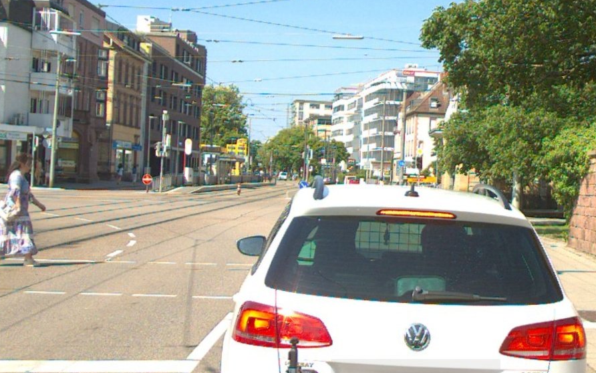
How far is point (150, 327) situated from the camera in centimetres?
1047

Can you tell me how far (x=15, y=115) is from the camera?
2946 inches

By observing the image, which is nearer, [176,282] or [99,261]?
[176,282]

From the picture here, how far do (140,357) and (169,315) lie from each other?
257 centimetres

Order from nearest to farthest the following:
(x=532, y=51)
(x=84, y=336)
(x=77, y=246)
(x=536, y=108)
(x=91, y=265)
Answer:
(x=84, y=336) < (x=91, y=265) < (x=77, y=246) < (x=532, y=51) < (x=536, y=108)

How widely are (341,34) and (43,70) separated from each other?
90.3 feet

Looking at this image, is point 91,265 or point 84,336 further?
point 91,265

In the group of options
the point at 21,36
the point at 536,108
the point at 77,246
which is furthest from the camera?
the point at 21,36

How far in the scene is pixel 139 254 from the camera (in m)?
19.8

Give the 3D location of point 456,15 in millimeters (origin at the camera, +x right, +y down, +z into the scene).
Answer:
(3945, -4082, 26745)

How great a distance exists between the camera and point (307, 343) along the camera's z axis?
180 inches

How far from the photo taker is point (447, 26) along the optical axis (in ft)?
93.7

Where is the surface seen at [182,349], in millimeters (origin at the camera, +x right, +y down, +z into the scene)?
(-968, 1305, 9161)

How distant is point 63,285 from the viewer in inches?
556

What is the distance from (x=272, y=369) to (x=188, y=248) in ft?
55.5

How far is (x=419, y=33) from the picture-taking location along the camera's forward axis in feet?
95.2

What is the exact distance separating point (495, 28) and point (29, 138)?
57.1 m

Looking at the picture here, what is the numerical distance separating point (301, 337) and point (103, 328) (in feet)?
19.9

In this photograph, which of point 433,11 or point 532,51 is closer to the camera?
point 532,51

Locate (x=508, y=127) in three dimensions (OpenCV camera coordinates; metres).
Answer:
(8.15, -2.19, 41.40)

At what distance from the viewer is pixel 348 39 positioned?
58.8 meters

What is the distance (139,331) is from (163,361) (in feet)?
4.90

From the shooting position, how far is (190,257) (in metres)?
19.0
